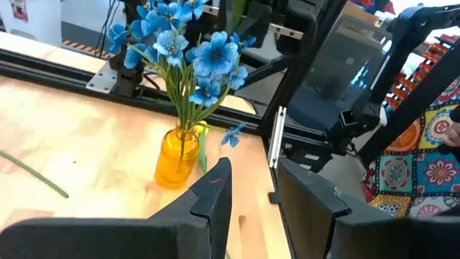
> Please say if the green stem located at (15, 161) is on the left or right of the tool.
Left
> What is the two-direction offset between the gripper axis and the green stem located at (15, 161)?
Left 34.6 centimetres, down 11.0 centimetres
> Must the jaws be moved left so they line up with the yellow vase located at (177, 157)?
Yes
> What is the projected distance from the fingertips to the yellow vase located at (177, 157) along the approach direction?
~24.3 centimetres
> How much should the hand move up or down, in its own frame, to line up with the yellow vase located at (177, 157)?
Down 11.1 centimetres
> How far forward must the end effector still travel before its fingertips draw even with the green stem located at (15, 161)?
~22.2 centimetres
